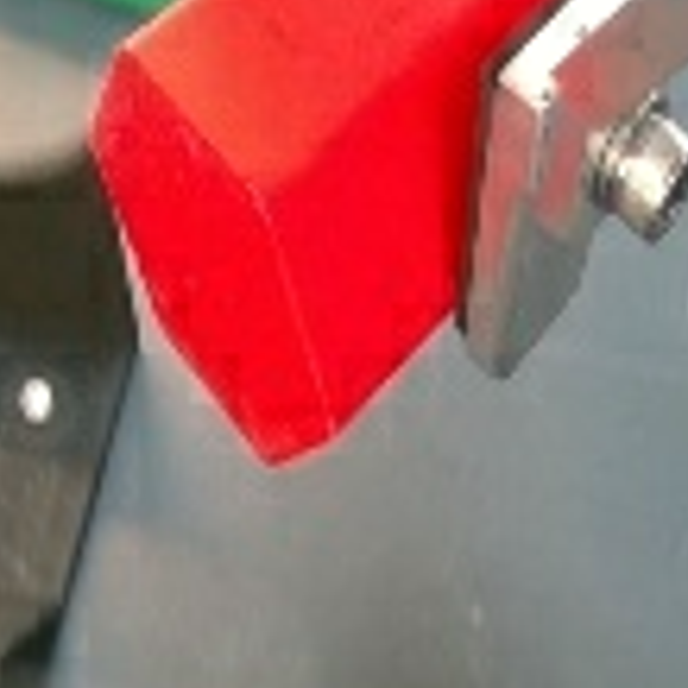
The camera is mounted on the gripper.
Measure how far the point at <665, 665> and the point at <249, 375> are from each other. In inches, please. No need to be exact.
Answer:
8 inches.
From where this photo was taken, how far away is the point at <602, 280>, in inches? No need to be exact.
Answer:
14 inches.
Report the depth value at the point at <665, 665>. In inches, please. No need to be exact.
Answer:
11 inches.
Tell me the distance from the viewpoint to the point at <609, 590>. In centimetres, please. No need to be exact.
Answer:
29 centimetres.
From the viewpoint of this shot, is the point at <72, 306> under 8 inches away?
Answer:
No.
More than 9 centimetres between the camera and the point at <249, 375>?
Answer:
Yes.
